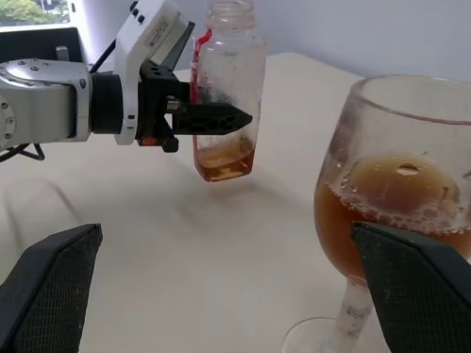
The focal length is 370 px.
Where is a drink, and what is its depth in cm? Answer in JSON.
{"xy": [367, 188], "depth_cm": 15.3}
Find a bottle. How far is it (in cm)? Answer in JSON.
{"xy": [228, 58], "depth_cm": 31.1}
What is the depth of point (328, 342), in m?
0.244
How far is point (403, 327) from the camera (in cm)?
7.9
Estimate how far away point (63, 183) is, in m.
0.407
